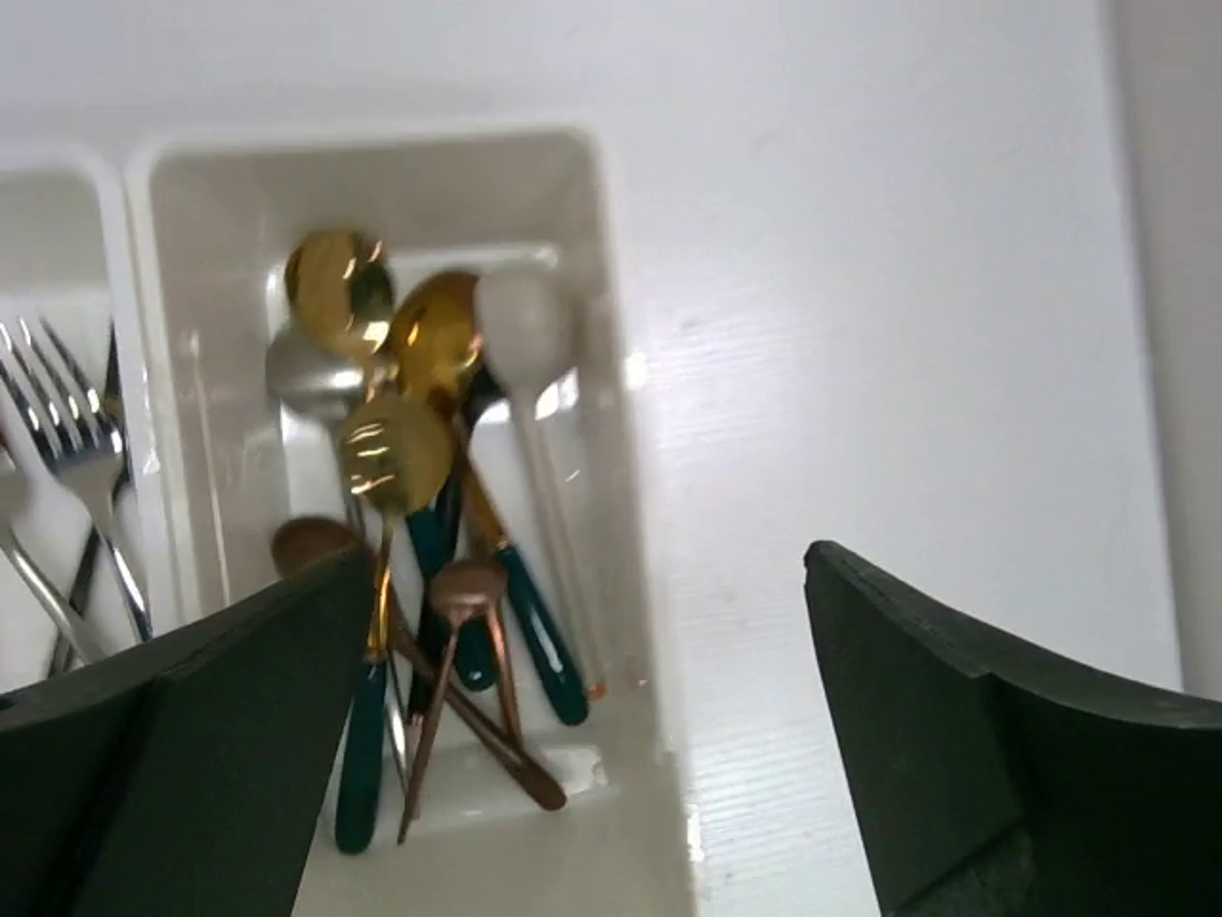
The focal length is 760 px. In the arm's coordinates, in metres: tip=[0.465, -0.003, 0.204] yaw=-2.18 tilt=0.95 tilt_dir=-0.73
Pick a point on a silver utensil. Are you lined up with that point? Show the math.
Silver utensil: at (73, 430)
Spot straight below the gripper: (538, 537)
Gap right in the picture ≈ -0.176 m
Gap up in the picture ≈ 0.043 m
Picture right, in the arm's axes = (cos(yaw), sin(yaw)) = (cos(-2.18), sin(-2.18)) = (-0.572, -0.820)
Picture up, in the arm's axes = (-sin(yaw), cos(yaw)) = (0.820, -0.572)
Move = gap right * picture right + gap up * picture up = -0.176 * (-0.572, -0.820) + 0.043 * (0.820, -0.572) = (0.136, 0.120) m
Target = tip + move = (0.465, -0.003) + (0.136, 0.120) = (0.601, 0.117) m
Length of the move = sqrt(0.136^2 + 0.120^2) = 0.181 m
Lined up (within 0.02 m)? 0.181 >= 0.02, so no
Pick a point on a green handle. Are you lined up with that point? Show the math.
Green handle: at (548, 654)
Spot straight below the gripper: (538, 537)
Gap right in the picture ≈ 0.003 m
Gap up in the picture ≈ -0.047 m
Picture right, in the arm's axes = (cos(yaw), sin(yaw)) = (cos(-2.18), sin(-2.18)) = (-0.572, -0.820)
Picture up, in the arm's axes = (-sin(yaw), cos(yaw)) = (0.820, -0.572)
Move = gap right * picture right + gap up * picture up = 0.003 * (-0.572, -0.820) + (-0.047) * (0.820, -0.572) = (-0.040, 0.024) m
Target = tip + move = (0.465, -0.003) + (-0.040, 0.024) = (0.425, 0.021) m
Length of the move = sqrt((-0.040)^2 + 0.024^2) = 0.047 m
Lined up (within 0.02 m)? 0.047 >= 0.02, so no
